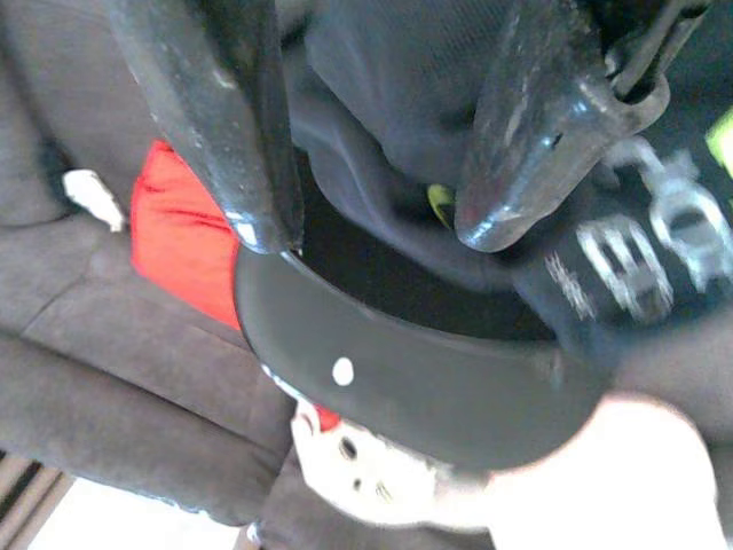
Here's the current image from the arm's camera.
Which of pixel (596, 156) and pixel (206, 493) is at the front, depth-wise?
Answer: pixel (596, 156)
Please tell me the depth of pixel (613, 235) as seen from the camera. Answer in inches.
Answer: 7.8
How far are pixel (223, 460) and pixel (229, 517) from each other? Answer in inches.
Answer: 4.1
